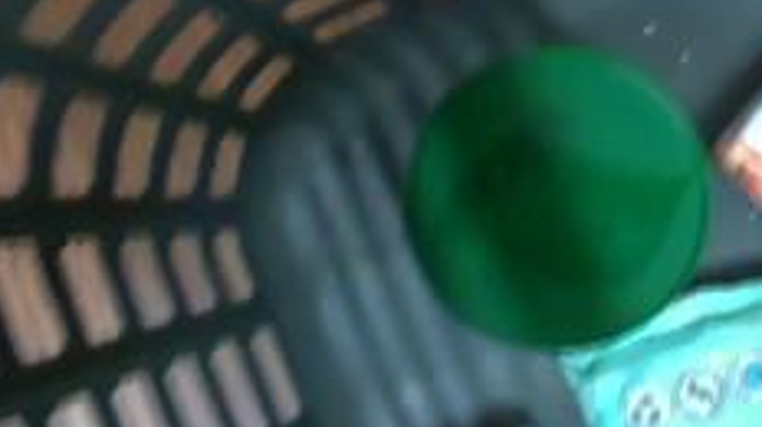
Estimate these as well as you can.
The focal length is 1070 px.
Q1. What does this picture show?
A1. A blurry close-up shows a round green object in a dark slotted plastic container, next to part of a turquoise package.

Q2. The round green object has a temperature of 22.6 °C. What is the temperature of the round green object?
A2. The round green object's temperature is 22.6 °C.

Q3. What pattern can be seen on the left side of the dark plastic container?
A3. It has rows of elongated openings forming a grid.

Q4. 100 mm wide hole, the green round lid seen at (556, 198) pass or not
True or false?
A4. true

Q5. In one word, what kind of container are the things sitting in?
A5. Basket

